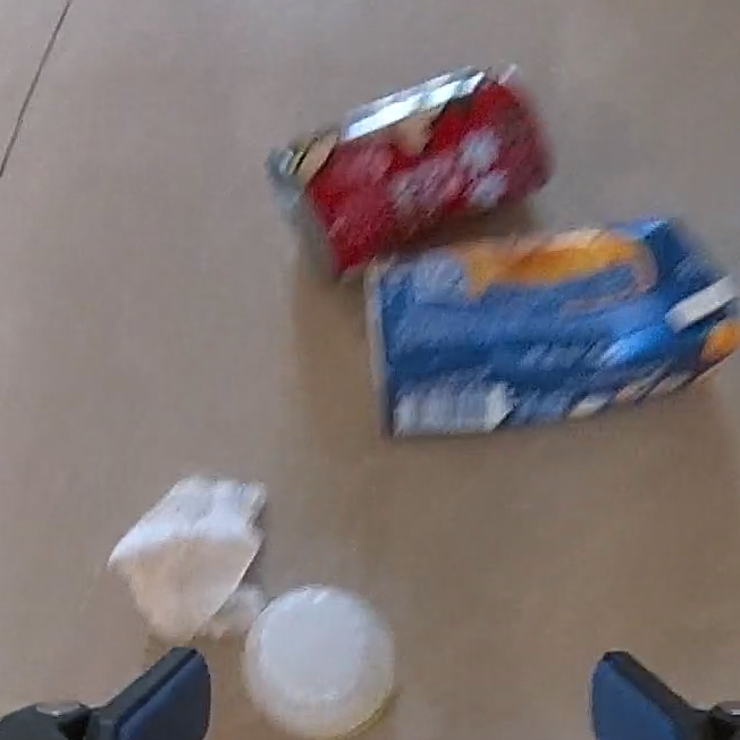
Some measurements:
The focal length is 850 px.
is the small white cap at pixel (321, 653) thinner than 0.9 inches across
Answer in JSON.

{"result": false}

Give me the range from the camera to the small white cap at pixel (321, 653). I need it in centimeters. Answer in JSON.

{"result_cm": 24.1}

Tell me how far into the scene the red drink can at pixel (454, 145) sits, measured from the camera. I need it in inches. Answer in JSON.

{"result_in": 9.9}

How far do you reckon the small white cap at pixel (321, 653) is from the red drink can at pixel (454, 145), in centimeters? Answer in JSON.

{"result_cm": 15.9}

